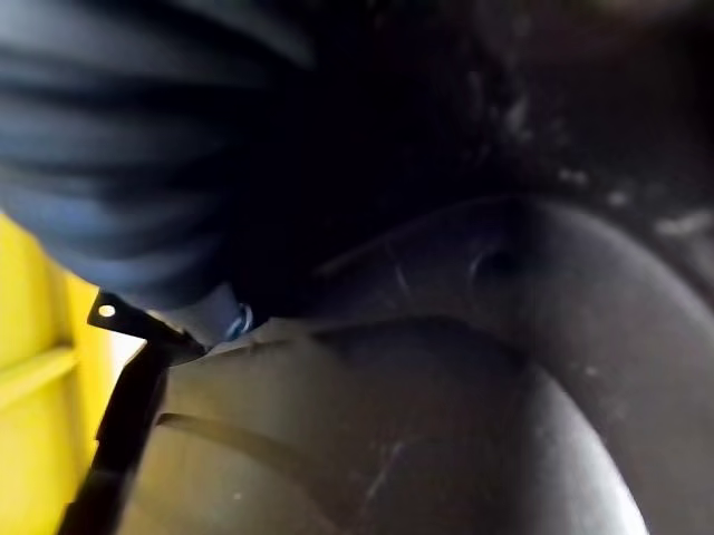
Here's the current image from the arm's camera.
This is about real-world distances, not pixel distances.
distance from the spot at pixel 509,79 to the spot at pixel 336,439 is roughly 91 millimetres
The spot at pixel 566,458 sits 65 millimetres from the camera.
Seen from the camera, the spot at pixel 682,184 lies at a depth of 71 millimetres.
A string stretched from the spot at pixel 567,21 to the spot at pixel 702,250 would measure 58 millimetres.
